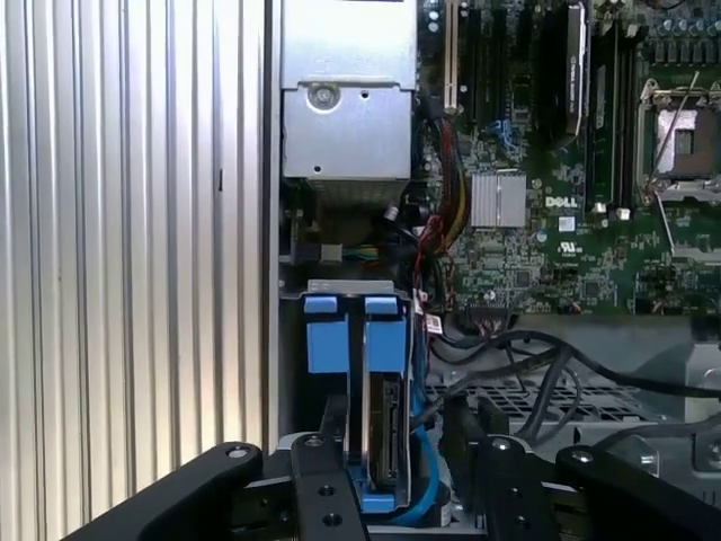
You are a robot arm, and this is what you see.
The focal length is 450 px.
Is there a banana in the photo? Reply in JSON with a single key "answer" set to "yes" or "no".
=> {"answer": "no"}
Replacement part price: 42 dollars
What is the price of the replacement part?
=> 42 dollars
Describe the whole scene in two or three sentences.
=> An open computer case is seen from above, with a green circuit board, a silver metal box and various cables inside. A ridged, silvery metal-looking surface fills the left side. Black gripper fingers reach in from the bottom, near a bay with blue plastic parts.
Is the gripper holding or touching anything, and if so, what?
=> The gripper's fingers are over the bay with blue plastic parts, but it isn't clear whether they are touching it.
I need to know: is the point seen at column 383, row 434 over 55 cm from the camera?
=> nope
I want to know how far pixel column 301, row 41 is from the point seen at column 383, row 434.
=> 20.2 cm
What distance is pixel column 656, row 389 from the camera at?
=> 30.8 cm
